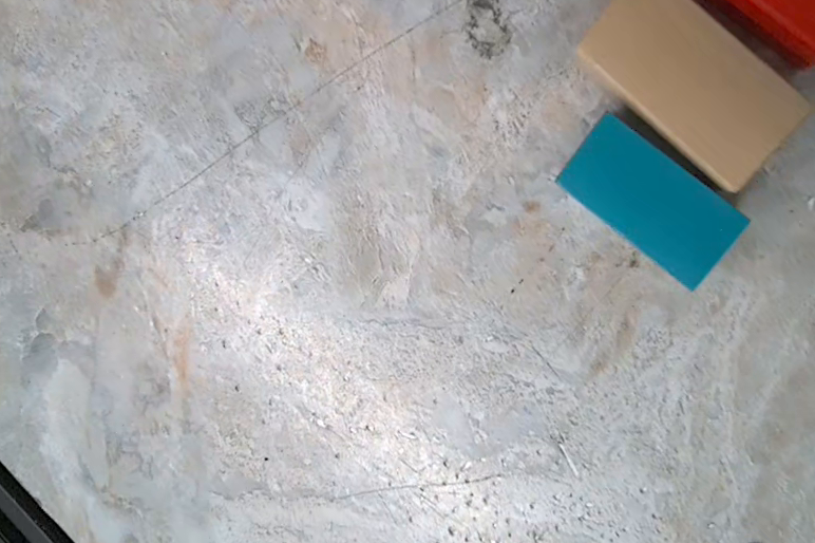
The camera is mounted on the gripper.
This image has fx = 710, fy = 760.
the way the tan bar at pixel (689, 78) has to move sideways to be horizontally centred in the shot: left.
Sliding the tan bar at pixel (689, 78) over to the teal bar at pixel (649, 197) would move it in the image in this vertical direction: down.
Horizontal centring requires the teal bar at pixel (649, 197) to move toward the left.
